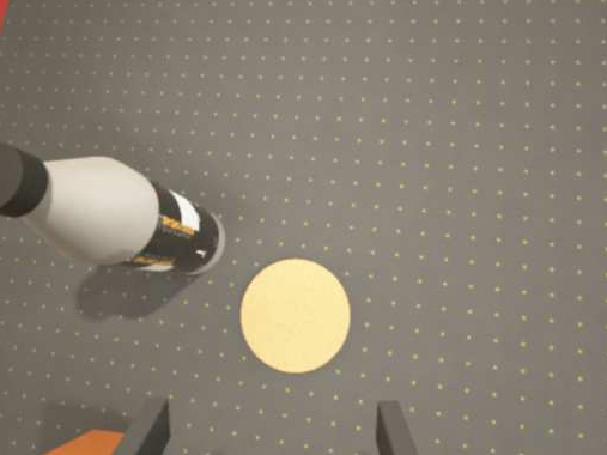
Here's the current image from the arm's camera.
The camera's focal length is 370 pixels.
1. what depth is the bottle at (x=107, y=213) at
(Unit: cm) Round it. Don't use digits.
Nineteen centimetres
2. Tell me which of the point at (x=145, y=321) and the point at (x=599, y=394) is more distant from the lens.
The point at (x=145, y=321)
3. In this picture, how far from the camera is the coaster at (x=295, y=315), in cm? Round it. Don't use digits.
Thirty-two centimetres
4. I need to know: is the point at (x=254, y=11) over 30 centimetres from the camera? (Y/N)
Y
